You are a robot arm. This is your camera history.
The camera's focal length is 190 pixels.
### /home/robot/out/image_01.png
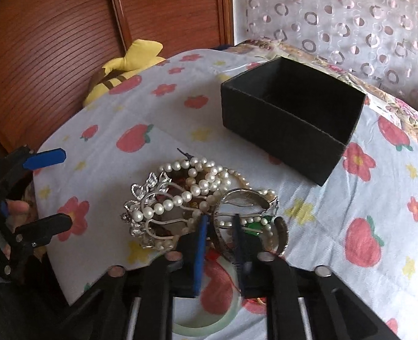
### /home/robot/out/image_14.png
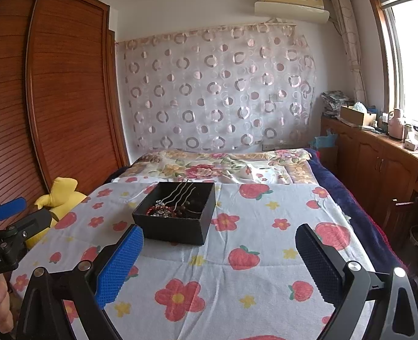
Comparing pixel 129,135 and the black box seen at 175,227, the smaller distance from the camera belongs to the black box seen at 175,227.
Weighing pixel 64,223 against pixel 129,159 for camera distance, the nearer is pixel 64,223.
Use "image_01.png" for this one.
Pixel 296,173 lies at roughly 167 mm from the camera.
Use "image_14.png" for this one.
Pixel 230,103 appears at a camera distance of 2023 mm.
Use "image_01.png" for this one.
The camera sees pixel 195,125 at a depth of 223 mm.
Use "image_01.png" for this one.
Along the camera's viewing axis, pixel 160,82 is 310 mm out.
